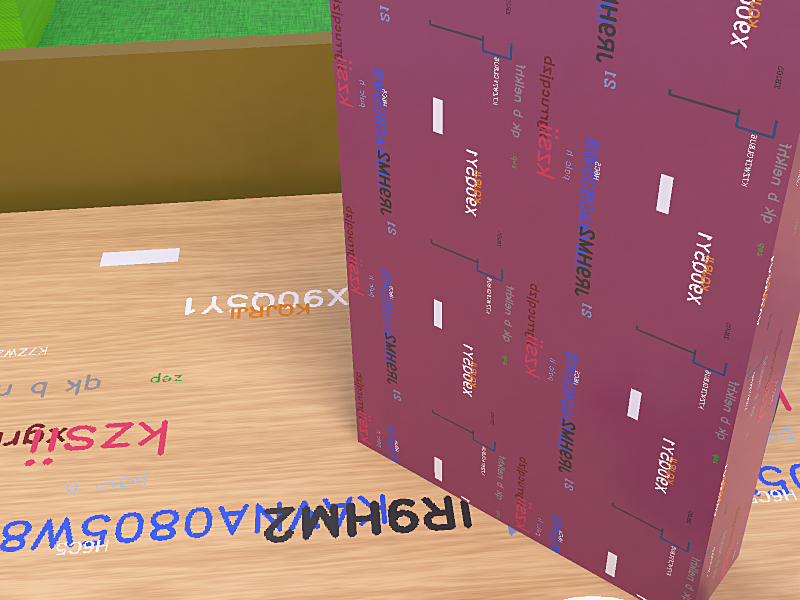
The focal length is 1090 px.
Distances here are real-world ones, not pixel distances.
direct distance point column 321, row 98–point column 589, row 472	39cm
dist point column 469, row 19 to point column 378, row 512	27cm
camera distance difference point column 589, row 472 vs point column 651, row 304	7cm
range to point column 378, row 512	56cm
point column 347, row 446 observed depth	60cm
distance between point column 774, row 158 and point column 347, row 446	31cm
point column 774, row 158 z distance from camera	35cm
